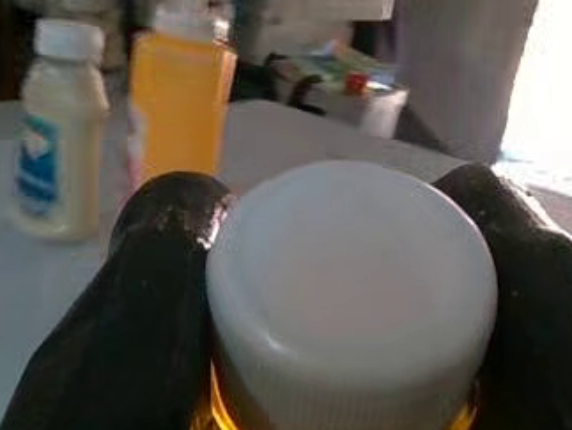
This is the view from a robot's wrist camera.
Question: Locate a white cap and estimate the distance from the camera (metres).
Answer: column 349, row 307, 0.07 meters

